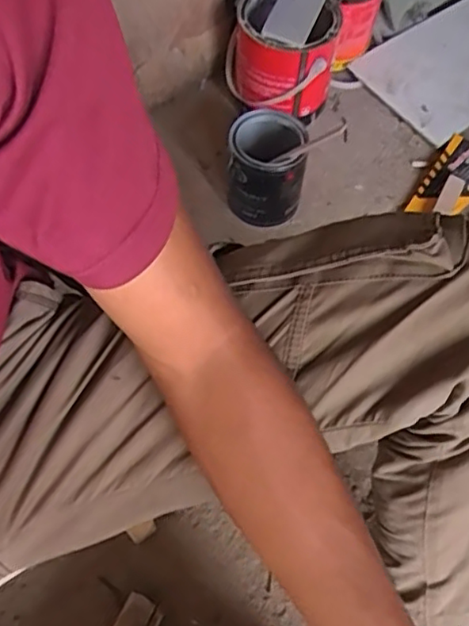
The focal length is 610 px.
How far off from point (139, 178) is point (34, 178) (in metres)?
0.051

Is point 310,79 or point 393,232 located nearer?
point 393,232

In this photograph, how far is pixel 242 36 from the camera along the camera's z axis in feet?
2.966

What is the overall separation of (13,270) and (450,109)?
2.734 ft

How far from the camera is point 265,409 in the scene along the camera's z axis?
0.344 meters

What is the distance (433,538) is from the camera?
0.490 m

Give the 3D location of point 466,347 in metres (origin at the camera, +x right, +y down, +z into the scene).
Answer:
(0.138, 0.021, 0.358)

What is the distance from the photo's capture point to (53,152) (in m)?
0.259

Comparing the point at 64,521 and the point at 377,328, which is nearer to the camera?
the point at 377,328

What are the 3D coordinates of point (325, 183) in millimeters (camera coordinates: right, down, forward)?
(142, -202, 963)

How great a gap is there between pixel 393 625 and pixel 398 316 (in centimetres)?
17.5

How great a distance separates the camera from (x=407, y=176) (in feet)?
3.160

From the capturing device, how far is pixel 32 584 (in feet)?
2.367

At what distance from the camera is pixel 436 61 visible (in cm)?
107.4

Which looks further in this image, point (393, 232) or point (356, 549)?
point (393, 232)

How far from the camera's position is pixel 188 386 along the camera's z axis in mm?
354

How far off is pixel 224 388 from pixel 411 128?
0.800 m

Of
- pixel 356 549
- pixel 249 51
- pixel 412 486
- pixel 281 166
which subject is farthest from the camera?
pixel 249 51

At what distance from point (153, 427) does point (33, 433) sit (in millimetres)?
83

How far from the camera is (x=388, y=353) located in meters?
0.378

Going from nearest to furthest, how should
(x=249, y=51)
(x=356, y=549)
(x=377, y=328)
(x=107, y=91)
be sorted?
(x=107, y=91)
(x=356, y=549)
(x=377, y=328)
(x=249, y=51)

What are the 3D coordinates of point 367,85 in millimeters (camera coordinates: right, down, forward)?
(224, -381, 1036)
